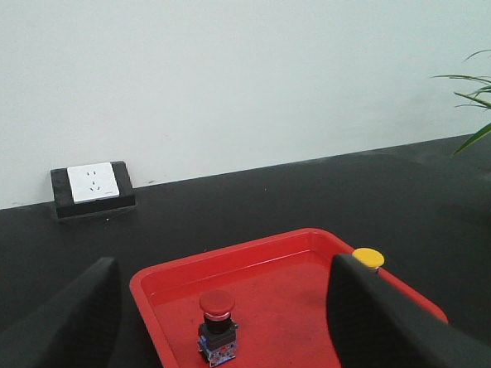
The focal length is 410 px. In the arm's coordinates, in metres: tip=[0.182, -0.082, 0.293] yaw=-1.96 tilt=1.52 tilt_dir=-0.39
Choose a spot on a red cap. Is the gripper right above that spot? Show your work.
Red cap: at (216, 302)
Spot straight below the gripper: below the picture
Error right in the picture: about -0.002 m
Error up in the picture: about 0.245 m
Picture right, in the arm's axes = (cos(yaw), sin(yaw)) = (cos(-1.96), sin(-1.96)) = (-0.379, -0.925)
Picture up, in the arm's axes = (-sin(yaw), cos(yaw)) = (0.925, -0.379)
Move = error right * picture right + error up * picture up = -0.002 * (-0.379, -0.925) + 0.245 * (0.925, -0.379) = (0.227, -0.091) m
Goal = tip + move = (0.182, -0.082) + (0.227, -0.091) = (0.409, -0.173) m
Length of the move = sqrt(0.227^2 + (-0.091)^2) = 0.245 m
Lined up (within 0.02 m)? 0.245 >= 0.02, so no
